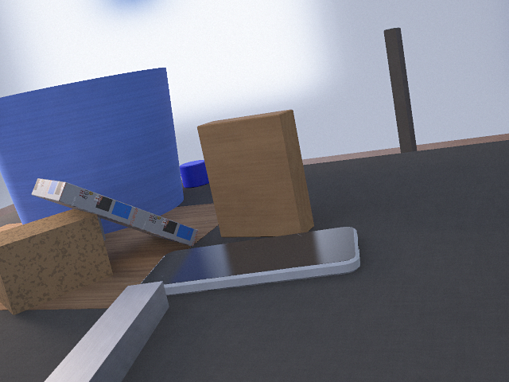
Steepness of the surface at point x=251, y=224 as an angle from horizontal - 90 degrees
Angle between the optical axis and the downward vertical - 78 degrees
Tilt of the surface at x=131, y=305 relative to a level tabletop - 0 degrees
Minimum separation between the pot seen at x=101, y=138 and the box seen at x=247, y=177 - 12.3 cm
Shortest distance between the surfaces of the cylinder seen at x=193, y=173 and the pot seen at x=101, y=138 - 1.8 cm
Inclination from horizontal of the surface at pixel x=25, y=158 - 85 degrees
